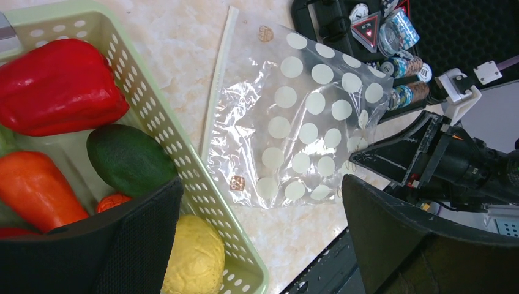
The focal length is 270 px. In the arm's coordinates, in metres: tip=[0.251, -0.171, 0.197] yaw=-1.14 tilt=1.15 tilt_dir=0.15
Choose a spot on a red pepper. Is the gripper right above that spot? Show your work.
Red pepper: at (62, 97)
Going straight down, the gripper lands at: (198, 188)
Gap right in the picture ~ -0.111 m
Gap up in the picture ~ 0.065 m
Picture right, in the arm's axes = (cos(yaw), sin(yaw)) = (cos(-1.14), sin(-1.14)) = (0.418, -0.909)
Picture up, in the arm's axes = (-sin(yaw), cos(yaw)) = (0.909, 0.418)
Move = gap right * picture right + gap up * picture up = -0.111 * (0.418, -0.909) + 0.065 * (0.909, 0.418) = (0.013, 0.128) m
New position = tip + move = (0.251, -0.171) + (0.013, 0.128) = (0.264, -0.043) m
Distance to move = sqrt(0.013**2 + 0.128**2) = 0.129 m
Lined up (within 0.02 m)? 0.129 >= 0.02, so no
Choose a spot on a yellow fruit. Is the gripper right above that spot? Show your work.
Yellow fruit: at (197, 258)
Going straight down, the gripper lands at: (198, 188)
Gap right in the picture ~ 0.001 m
Gap up in the picture ~ -0.061 m
Picture right, in the arm's axes = (cos(yaw), sin(yaw)) = (cos(-1.14), sin(-1.14)) = (0.418, -0.909)
Picture up, in the arm's axes = (-sin(yaw), cos(yaw)) = (0.909, 0.418)
Move = gap right * picture right + gap up * picture up = 0.001 * (0.418, -0.909) + (-0.061) * (0.909, 0.418) = (-0.055, -0.026) m
New position = tip + move = (0.251, -0.171) + (-0.055, -0.026) = (0.196, -0.197) m
Distance to move = sqrt((-0.055)**2 + (-0.026)**2) = 0.061 m
Lined up (within 0.02 m)? 0.061 >= 0.02, so no
